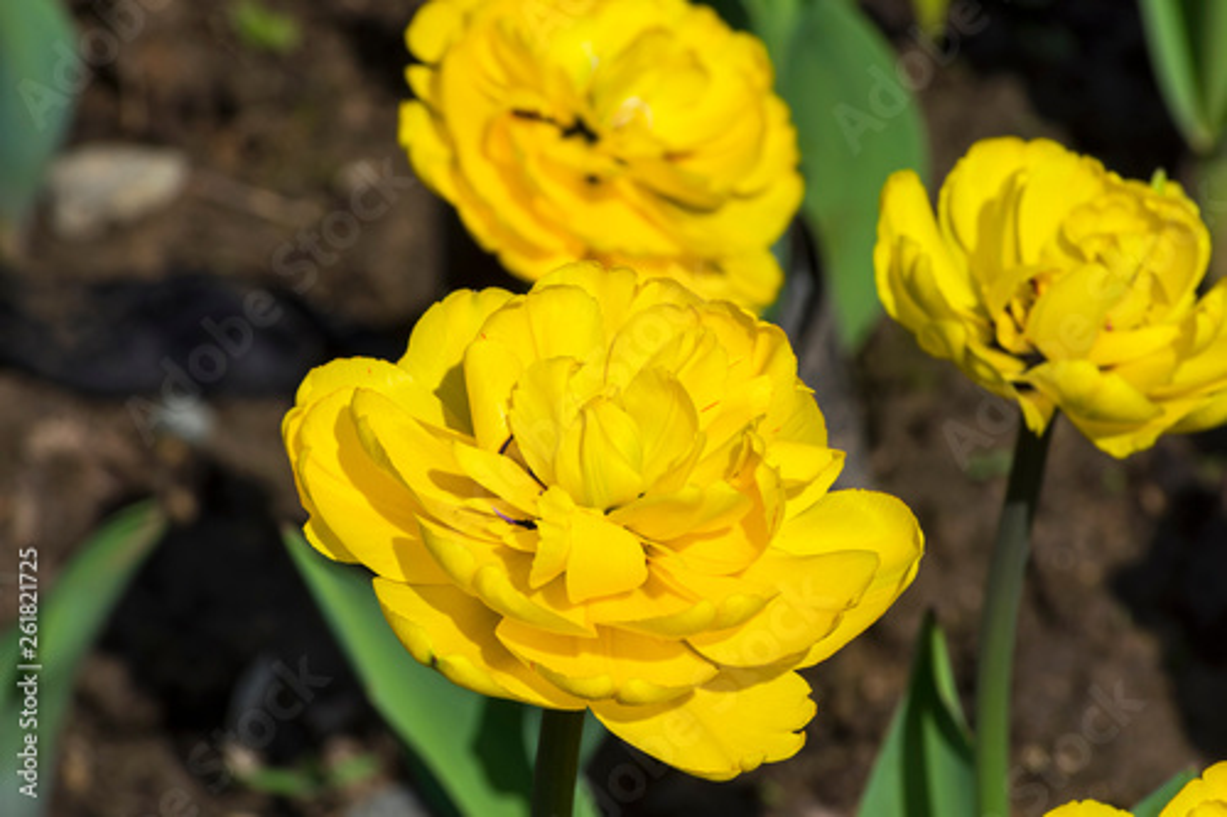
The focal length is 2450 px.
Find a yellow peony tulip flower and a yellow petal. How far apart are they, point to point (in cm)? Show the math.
Yellow peony tulip flower: pixel (602, 509), depth: about 37.2 cm
Yellow petal: pixel (609, 663), depth: about 37.3 cm
Offset in the image plane: about 2.4 cm
Depth offset = 37.3 - 37.2 = 0.1 cm
Straight-line distance = sqrt(offset in the image plane^2 + depth offset^2) = sqrt(2.4^2 + 0.1^2) = 2.4 cm
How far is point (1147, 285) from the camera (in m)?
0.44
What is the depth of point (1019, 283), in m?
0.44
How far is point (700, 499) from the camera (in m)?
0.36
